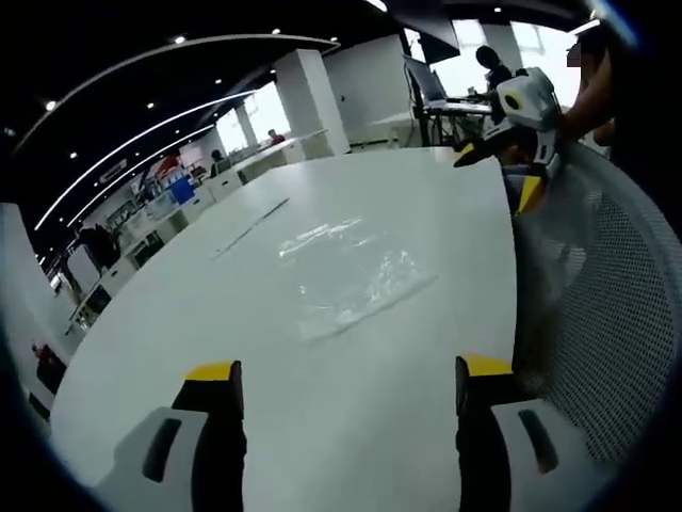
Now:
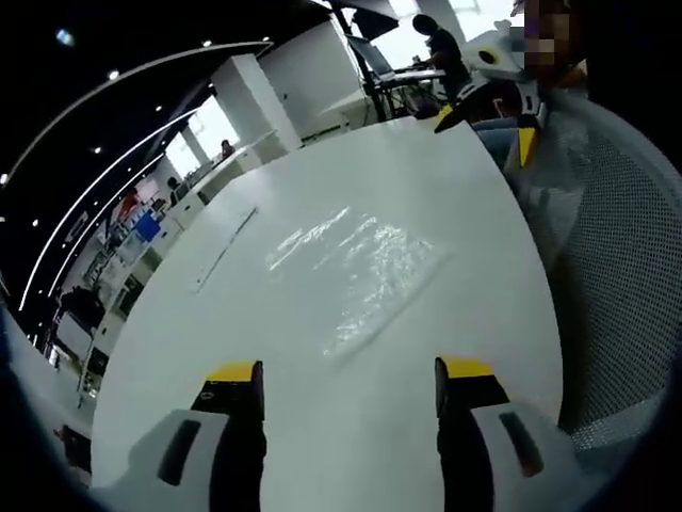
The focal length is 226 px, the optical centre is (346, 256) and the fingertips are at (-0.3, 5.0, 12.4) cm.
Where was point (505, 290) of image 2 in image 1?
[474, 318]
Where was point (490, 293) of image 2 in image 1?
[460, 318]
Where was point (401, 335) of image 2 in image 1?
[371, 332]
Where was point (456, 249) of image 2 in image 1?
[445, 274]
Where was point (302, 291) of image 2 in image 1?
[305, 277]
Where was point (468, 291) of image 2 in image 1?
[441, 311]
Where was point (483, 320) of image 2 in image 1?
[445, 338]
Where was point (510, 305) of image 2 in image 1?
[475, 332]
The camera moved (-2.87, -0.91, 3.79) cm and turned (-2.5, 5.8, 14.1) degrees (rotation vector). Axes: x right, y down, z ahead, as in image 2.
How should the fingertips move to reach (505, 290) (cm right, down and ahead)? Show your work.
In image 1: (474, 318)
Lens distortion: too large to triangulate
Depth by eye ≈ 17.5 cm
Right of the camera ≈ 15.2 cm
Down from the camera ≈ 3.3 cm
Offset = (right, down, depth) - fingertips = (15.2, 3.3, 17.5) - (-0.3, 5.0, 12.4) = (15.5, -1.7, 5.1) cm
Between the fingers? no
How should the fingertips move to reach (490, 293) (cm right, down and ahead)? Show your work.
In image 1: (460, 318)
Lens distortion: too large to triangulate
Depth by eye ≈ 18.1 cm
Right of the camera ≈ 13.7 cm
Down from the camera ≈ 3.6 cm
Offset = (right, down, depth) - fingertips = (13.7, 3.6, 18.1) - (-0.3, 5.0, 12.4) = (14.0, -1.4, 5.7) cm
Between the fingers? no
